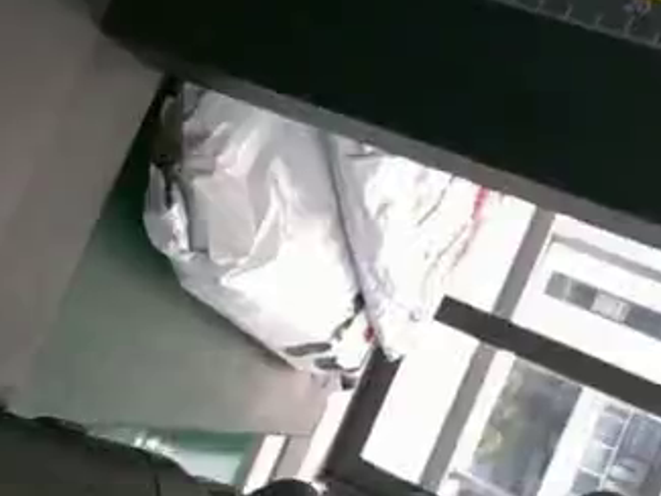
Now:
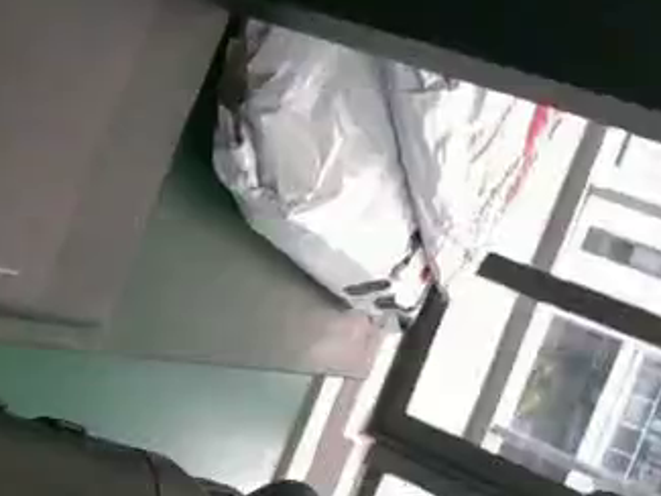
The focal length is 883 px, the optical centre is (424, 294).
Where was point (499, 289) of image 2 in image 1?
[458, 335]
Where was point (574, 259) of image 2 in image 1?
[536, 303]
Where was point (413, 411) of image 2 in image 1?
[369, 458]
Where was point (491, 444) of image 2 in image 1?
[447, 491]
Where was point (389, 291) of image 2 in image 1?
[330, 353]
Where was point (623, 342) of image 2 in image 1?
[582, 390]
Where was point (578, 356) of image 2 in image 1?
[539, 400]
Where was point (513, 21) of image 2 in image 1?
[446, 102]
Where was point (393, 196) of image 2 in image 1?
[334, 259]
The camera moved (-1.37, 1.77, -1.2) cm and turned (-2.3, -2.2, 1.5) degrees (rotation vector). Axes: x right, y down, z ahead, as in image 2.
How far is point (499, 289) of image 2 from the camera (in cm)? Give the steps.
Match in image 1: (458, 335)
Lens distortion: small
Corrected for the turn = (458, 335) rotated by (2.3, 2.2, -1.5) degrees = (493, 298)
Shift in y = 298 - 289 = 9 px, too small to triangulate
Depth by eye ≈ 258.5 cm
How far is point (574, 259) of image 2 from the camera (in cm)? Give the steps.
Match in image 1: (536, 303)
Lens distortion: small
Corrected for the turn = (536, 303) rotated by (2.3, 2.2, -1.5) degrees = (570, 264)
Shift in y = 264 - 259 = 5 px, too small to triangulate
Depth by eye ≈ 267.2 cm
